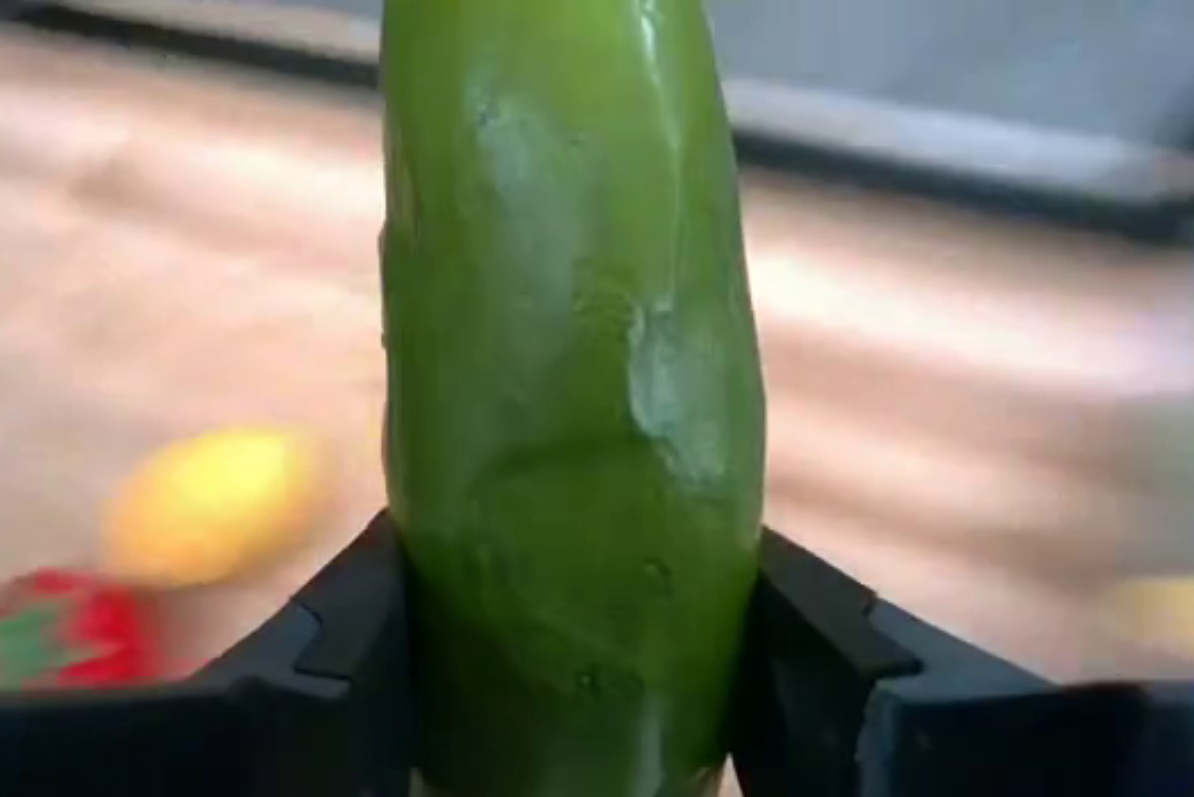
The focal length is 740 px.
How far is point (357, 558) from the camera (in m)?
0.085
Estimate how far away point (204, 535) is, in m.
0.288
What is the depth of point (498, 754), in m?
0.077
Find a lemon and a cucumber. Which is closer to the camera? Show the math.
Lemon: at (208, 512), depth ≈ 28.6 cm
Cucumber: at (574, 414), depth ≈ 7.0 cm
Compare the depths: 7.0 < 28.6
Closer: cucumber
